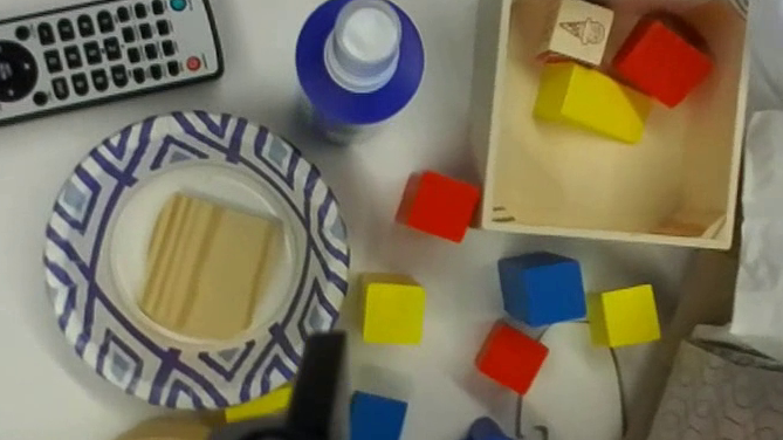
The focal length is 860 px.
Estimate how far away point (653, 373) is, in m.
0.50
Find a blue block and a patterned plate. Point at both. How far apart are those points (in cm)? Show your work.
Blue block: pixel (544, 290), depth: about 44.1 cm
Patterned plate: pixel (313, 233), depth: about 45.0 cm
Gap across the image: about 12.4 cm
Depth gap = 45.0 - 44.1 = 0.9 cm
Straight-line distance = sqrt(gap across the image^2 + depth gap^2) = sqrt(12.4^2 + 0.9^2) = 12.4 cm
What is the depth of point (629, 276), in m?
0.51
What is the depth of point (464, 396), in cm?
49.4
